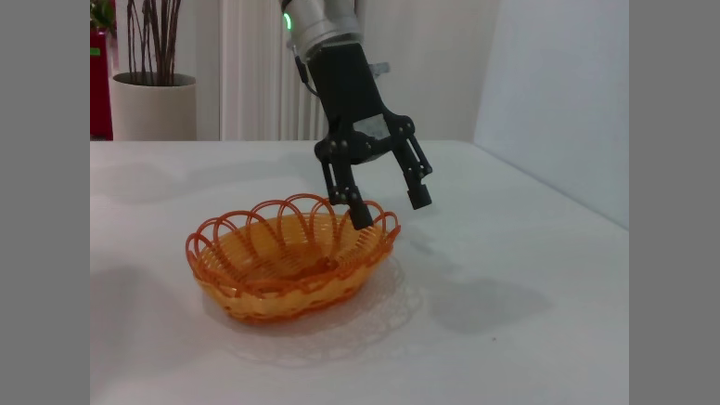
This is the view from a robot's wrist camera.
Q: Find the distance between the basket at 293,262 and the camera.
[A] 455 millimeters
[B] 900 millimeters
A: A
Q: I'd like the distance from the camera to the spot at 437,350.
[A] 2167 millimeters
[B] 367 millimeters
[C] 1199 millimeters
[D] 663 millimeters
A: B
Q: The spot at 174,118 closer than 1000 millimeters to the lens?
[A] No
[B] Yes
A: A
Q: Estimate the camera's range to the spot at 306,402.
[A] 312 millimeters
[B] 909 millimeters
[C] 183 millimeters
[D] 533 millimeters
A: A
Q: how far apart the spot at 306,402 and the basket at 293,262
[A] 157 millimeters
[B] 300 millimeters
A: A
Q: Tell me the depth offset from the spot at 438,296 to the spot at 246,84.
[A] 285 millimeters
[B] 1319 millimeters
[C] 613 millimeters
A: B
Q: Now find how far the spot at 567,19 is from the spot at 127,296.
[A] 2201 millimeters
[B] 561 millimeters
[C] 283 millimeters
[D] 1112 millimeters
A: B
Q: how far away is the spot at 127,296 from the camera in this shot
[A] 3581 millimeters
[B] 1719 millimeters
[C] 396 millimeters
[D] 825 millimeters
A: C
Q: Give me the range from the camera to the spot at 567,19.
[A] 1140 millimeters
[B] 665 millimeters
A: B
